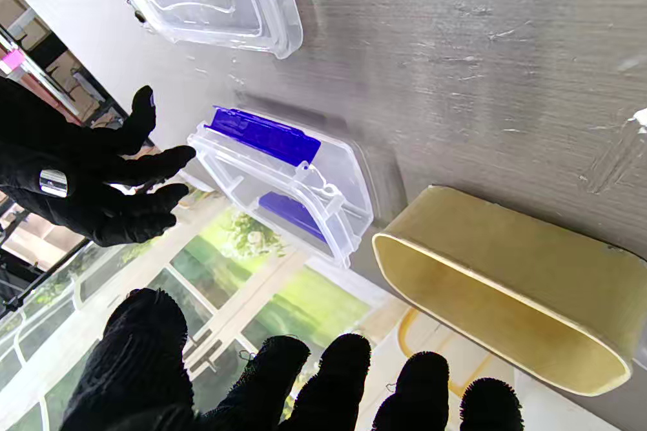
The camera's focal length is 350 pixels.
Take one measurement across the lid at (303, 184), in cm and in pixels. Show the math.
Physical size ≈ 21.0 cm
Edge pixels: (197, 128), (372, 221)
Size in the image = √((372 - 197)² + (221 - 128)²) = 198 px
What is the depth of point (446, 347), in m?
0.471
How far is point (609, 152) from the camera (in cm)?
15.7
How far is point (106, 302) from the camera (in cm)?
80.6
